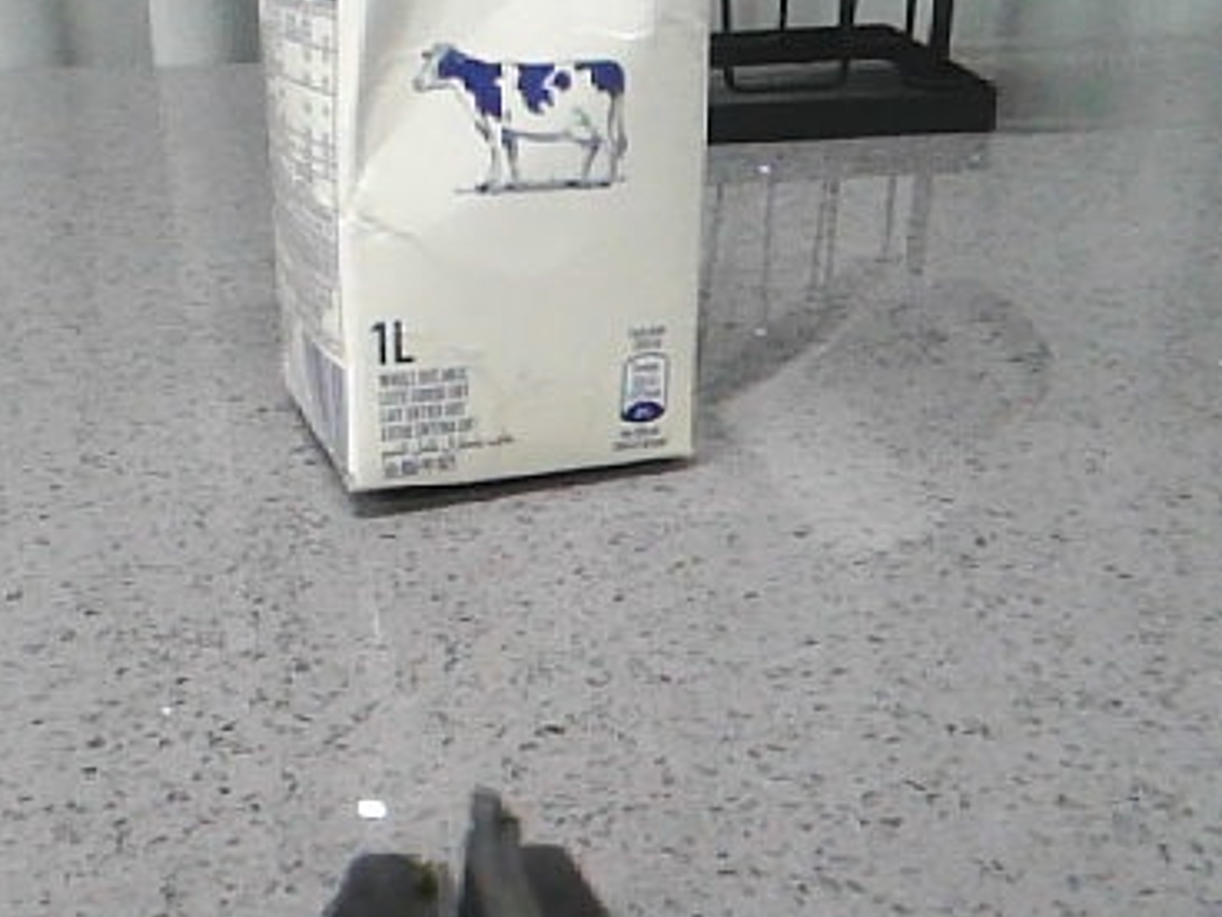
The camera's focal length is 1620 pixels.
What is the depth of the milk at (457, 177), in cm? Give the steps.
Real span ≈ 8.4 cm
Endpoints: (273, 177), (702, 177)
Apparent span = 702 - 273 = 429 px
Depth = focal length * real span / apparent span = 1620 * 8.4 / 429 = 31.7 cm
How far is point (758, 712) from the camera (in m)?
0.26
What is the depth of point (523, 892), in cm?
11.0
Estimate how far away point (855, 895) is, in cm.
21.9
